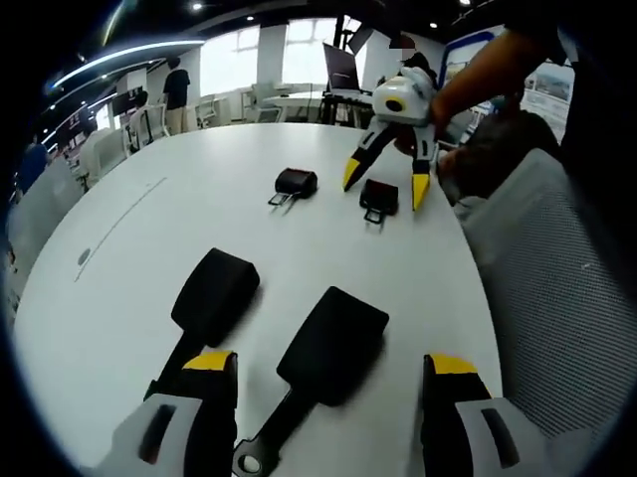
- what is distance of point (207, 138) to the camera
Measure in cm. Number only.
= 51.0
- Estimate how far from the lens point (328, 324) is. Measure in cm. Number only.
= 12.6
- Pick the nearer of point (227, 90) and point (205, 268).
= point (205, 268)
